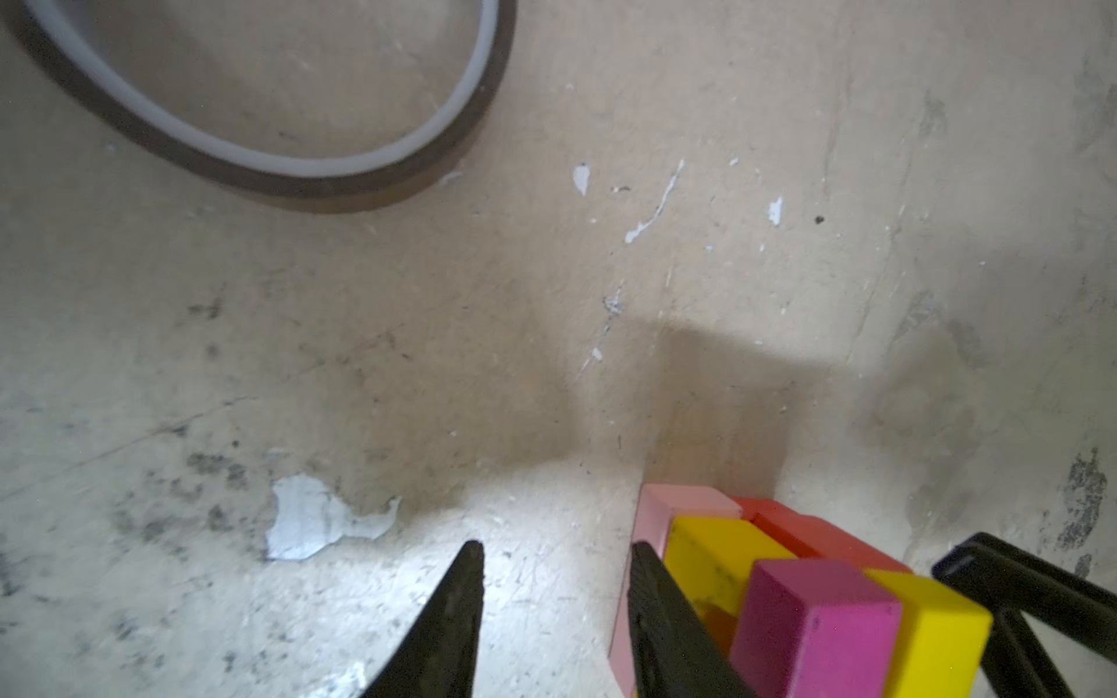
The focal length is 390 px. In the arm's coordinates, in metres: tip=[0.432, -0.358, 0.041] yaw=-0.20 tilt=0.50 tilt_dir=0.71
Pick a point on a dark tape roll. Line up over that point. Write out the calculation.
Dark tape roll: pixel (366, 180)
Going straight down, the gripper lands at: (525, 517)
Error right in the image ≈ -0.038 m
Error up in the image ≈ 0.084 m
Image right, in the arm's axes = (cos(yaw), sin(yaw)) = (cos(-0.20), sin(-0.20)) = (0.980, -0.199)
Image up, in the arm's axes = (-sin(yaw), cos(yaw)) = (0.199, 0.980)
Move = error right × image right + error up × image up = -0.038 × (0.980, -0.199) + 0.084 × (0.199, 0.980) = (-0.021, 0.090) m
Target = tip + move = (0.432, -0.358) + (-0.021, 0.090) = (0.411, -0.268) m
Distance to move = √((-0.021)² + 0.090²) = 0.092 m
Lined up before moving (within 0.02 m)? 0.092 ≥ 0.02, so no
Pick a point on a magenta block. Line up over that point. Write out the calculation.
Magenta block: pixel (820, 616)
Going straight down, the gripper lands at: (525, 517)
Error right in the image ≈ 0.044 m
Error up in the image ≈ 0.002 m
Image right, in the arm's axes = (cos(yaw), sin(yaw)) = (cos(-0.20), sin(-0.20)) = (0.980, -0.199)
Image up, in the arm's axes = (-sin(yaw), cos(yaw)) = (0.199, 0.980)
Move = error right × image right + error up × image up = 0.044 × (0.980, -0.199) + 0.002 × (0.199, 0.980) = (0.044, -0.007) m
Target = tip + move = (0.432, -0.358) + (0.044, -0.007) = (0.476, -0.365) m
Distance to move = √(0.044² + (-0.007)²) = 0.045 m
Lined up before moving (within 0.02 m)? 0.045 ≥ 0.02, so no
